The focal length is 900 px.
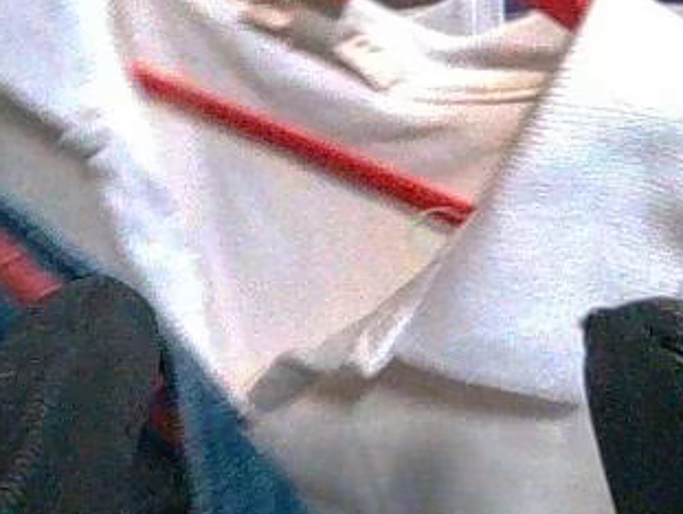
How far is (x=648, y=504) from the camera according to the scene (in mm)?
86

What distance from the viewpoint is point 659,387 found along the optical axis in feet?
0.278

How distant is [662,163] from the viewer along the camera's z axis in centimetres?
21.5

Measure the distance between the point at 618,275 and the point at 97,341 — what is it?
0.561 feet

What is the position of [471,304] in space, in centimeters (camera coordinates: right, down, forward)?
(3.4, 1.2, 23.5)

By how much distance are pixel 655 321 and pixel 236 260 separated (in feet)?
0.703

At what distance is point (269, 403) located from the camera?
1.053ft

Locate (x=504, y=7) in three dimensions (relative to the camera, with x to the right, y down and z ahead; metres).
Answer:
(0.043, -0.066, 0.241)

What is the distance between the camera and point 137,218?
28.9cm

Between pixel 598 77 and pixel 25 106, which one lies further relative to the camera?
pixel 25 106

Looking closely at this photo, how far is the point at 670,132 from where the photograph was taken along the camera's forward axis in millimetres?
211

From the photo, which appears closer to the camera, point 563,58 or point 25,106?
point 563,58

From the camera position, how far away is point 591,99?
209mm

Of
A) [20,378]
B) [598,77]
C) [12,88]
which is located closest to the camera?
[20,378]

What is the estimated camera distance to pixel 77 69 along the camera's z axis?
0.264 meters

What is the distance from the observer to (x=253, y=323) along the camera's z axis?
0.304 metres

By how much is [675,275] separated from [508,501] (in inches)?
4.18

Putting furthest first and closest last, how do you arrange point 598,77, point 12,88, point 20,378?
1. point 12,88
2. point 598,77
3. point 20,378

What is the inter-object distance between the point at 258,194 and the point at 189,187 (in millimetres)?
24

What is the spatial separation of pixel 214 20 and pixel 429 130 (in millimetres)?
71

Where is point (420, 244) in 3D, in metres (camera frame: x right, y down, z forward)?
(0.023, -0.003, 0.262)

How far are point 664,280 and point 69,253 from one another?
0.479 ft
